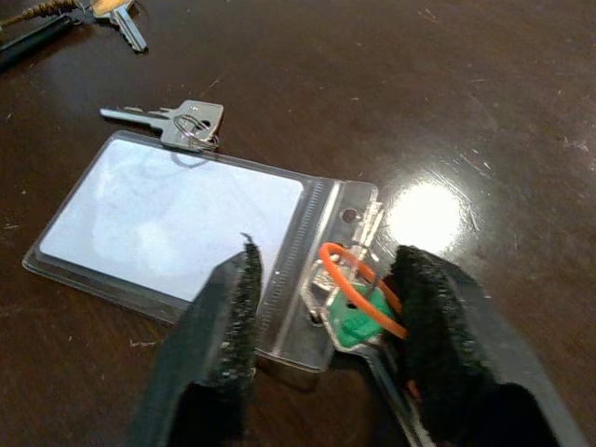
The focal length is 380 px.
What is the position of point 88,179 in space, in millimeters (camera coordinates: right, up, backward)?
(-83, 16, -148)

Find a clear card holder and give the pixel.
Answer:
(178,219)

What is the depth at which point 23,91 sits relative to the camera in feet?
0.584

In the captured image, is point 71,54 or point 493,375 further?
point 71,54

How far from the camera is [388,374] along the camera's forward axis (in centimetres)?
10.4

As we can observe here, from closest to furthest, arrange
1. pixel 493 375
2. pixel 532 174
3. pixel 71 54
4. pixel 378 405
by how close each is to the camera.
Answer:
pixel 493 375, pixel 378 405, pixel 532 174, pixel 71 54

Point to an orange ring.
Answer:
(346,265)

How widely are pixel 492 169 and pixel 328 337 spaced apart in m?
0.089

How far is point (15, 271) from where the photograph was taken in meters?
0.131

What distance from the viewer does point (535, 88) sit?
0.155 meters

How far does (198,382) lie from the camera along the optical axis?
6.4 cm

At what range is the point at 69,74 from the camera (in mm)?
182

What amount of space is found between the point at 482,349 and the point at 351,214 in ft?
0.227

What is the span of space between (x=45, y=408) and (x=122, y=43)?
172 millimetres

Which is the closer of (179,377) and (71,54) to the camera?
(179,377)

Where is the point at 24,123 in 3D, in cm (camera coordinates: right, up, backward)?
(-12.4, 4.4, -16.7)

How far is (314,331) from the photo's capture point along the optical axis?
111mm

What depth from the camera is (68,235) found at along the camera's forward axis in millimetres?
135

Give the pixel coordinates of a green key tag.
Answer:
(358, 321)

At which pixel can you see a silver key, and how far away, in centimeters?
(172,122), 15.8 centimeters

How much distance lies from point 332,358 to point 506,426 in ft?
0.169
